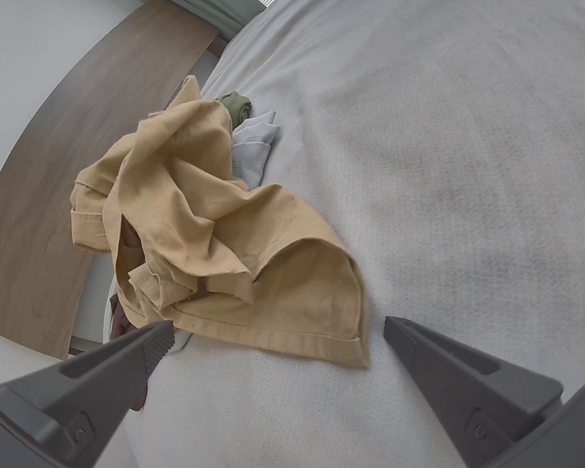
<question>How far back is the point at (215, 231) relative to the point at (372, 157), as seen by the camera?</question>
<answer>3.2 cm farther.</answer>
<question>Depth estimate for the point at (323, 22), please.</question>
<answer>I'd say 23.0 cm.</answer>
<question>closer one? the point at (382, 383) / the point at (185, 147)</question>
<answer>Closer: the point at (382, 383)</answer>
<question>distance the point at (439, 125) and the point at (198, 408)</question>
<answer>About 25.3 cm apart.</answer>
